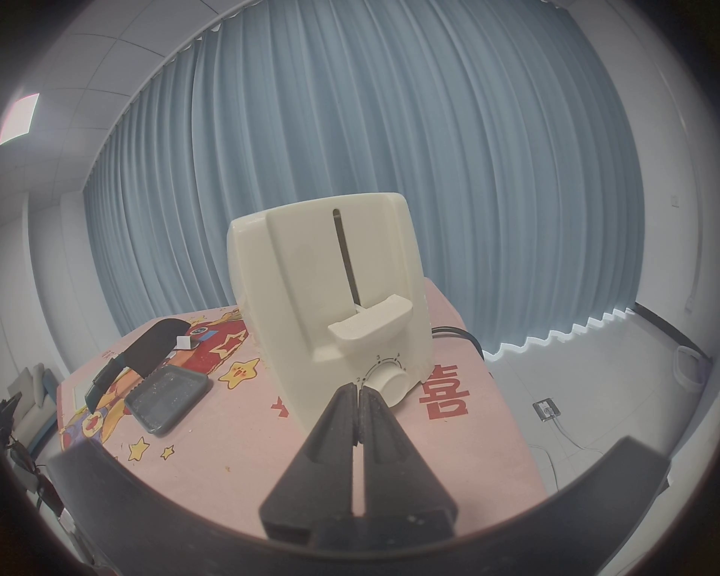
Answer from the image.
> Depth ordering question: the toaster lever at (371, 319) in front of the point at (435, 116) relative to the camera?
yes
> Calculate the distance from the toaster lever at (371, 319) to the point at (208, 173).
about 53.7 inches
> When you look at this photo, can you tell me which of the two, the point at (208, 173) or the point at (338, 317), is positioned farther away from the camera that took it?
the point at (208, 173)
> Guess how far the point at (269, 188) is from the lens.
about 34.5 inches
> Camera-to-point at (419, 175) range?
about 31.2 inches
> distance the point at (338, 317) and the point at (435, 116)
about 42.4 inches
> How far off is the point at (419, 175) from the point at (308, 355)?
about 36.7 inches
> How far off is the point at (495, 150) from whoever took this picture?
about 27.1 inches
